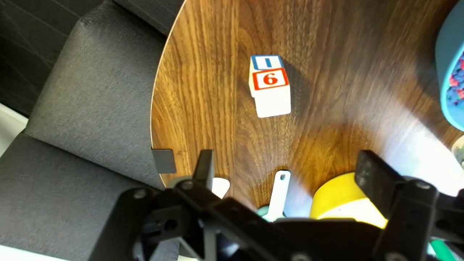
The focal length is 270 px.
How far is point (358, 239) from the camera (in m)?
0.09
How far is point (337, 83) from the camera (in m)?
0.29
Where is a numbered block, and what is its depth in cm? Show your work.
Position in the image: (271, 85)
Opposite edges: (268, 70), (275, 115)
Size in pixels = sqrt((275 - 268)^2 + (115 - 70)^2) = 46 px
Actual size: about 4.2 cm
Distance = focal length * actual size / size in pixels = 270 * 4.2 / 46 = 24.7 cm
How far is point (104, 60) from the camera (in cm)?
96.0
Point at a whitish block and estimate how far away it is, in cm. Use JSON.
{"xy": [263, 62], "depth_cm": 25.3}
